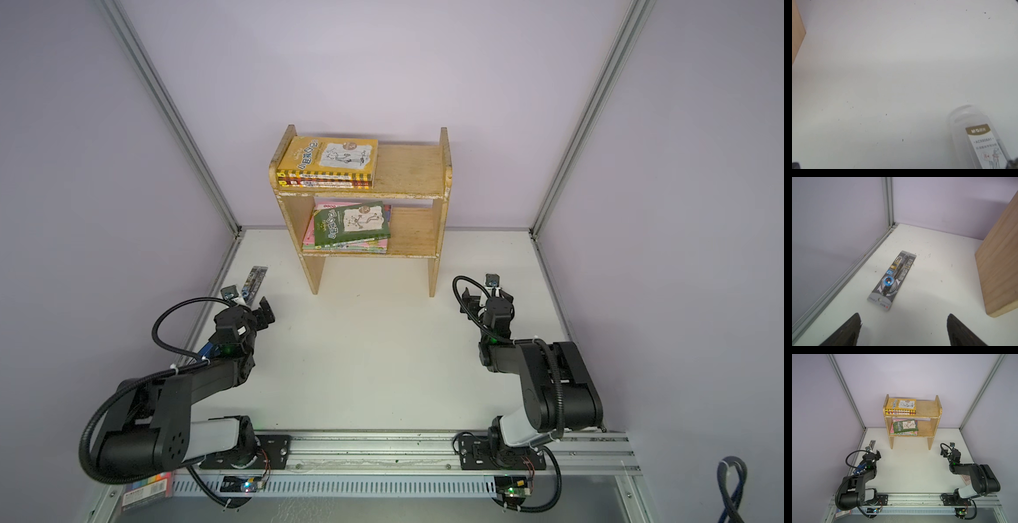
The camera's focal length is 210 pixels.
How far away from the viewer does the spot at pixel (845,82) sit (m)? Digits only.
0.251
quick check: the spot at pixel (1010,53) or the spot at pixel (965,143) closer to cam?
spot at pixel (965,143)
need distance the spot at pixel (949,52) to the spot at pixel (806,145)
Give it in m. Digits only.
0.206
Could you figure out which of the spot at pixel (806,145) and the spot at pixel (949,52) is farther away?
spot at pixel (949,52)
